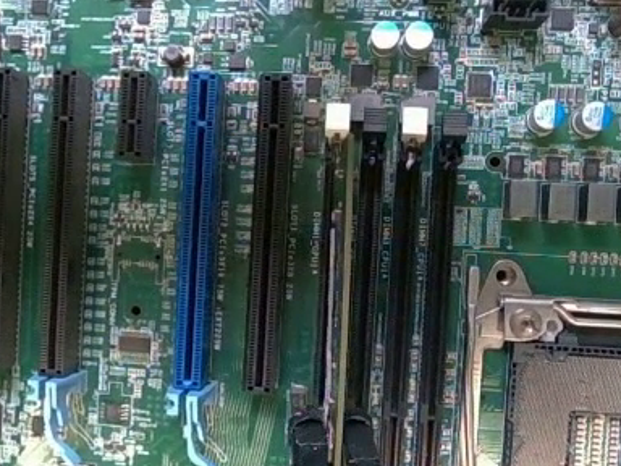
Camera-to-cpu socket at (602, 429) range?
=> 17.9 cm
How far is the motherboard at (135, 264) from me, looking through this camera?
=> 19.0 cm
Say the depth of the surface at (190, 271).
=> 18.0 cm
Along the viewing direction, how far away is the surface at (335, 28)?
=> 18.9 cm
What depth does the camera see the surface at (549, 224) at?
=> 18.3 cm
